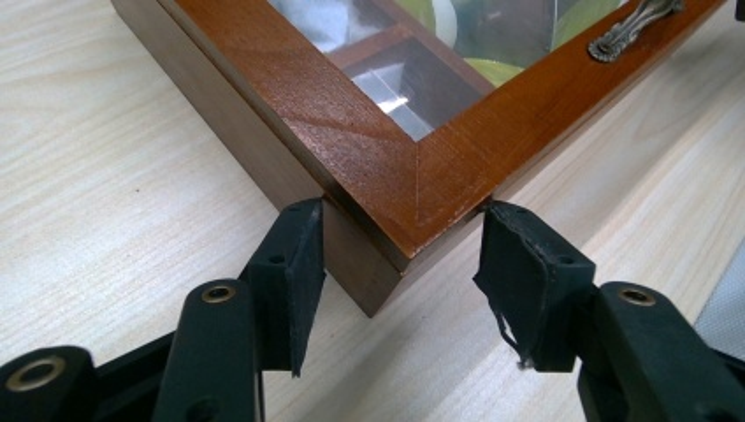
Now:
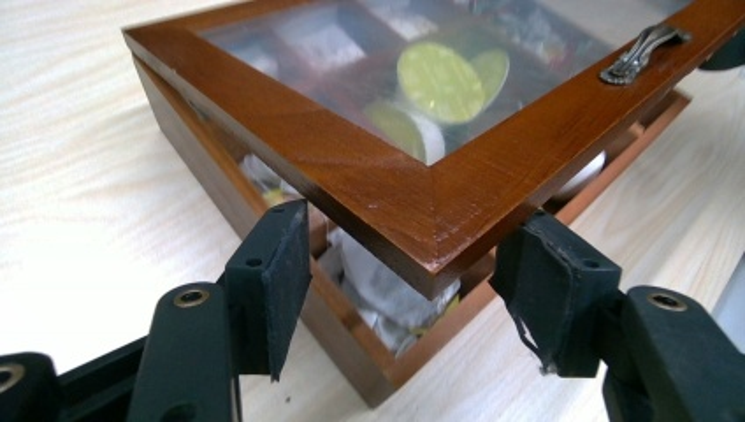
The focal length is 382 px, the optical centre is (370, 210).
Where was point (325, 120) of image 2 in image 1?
moved
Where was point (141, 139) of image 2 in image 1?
[93, 23]
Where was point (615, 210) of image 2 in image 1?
[648, 112]
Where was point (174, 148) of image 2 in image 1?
[134, 32]
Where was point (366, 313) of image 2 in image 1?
hidden
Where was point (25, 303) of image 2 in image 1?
out of view
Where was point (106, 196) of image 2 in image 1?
[51, 83]
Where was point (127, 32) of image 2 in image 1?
out of view
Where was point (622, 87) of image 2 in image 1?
moved
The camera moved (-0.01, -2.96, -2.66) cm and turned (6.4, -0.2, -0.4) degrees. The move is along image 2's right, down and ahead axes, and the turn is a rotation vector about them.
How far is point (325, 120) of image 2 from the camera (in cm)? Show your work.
Match in image 1: it moved, so can't triangulate
Depth ≈ 11.0 cm
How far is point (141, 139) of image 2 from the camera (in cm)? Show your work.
Match in image 1: (93, 23)
Lens distortion: small
Without the rotation = (93, 23) rotated by (-6.4, 0.2, 0.4) degrees = (109, 72)
Parallax in y = 72 - 139 = -67 px
Pixels from centre = 72 - 210 = -138 px
Depth = (focal length × move down - pixels from centre × move ahead) / parallax = (382 × (-2.96) - (-138) × (-2.66)) / (-67) = (-1130.72 - 367.08) / (-67) = -1497.8 / (-67) = 22.4 cm
